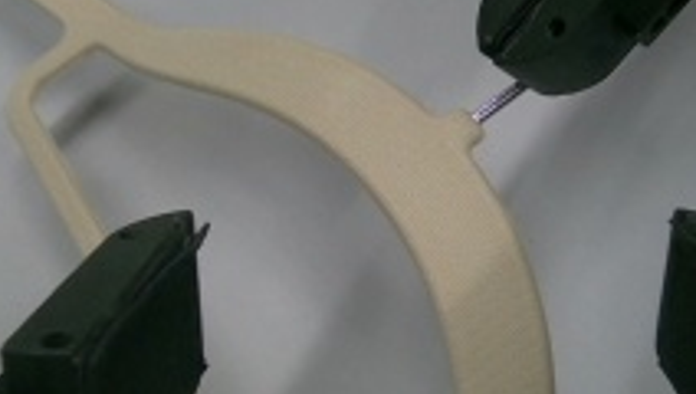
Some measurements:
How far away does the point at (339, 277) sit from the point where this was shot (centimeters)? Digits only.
15.7
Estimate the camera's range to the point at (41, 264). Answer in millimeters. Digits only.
157
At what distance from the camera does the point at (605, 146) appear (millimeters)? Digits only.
178
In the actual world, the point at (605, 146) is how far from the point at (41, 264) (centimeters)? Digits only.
13.6
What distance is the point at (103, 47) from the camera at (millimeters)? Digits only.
179
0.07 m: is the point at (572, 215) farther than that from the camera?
Yes
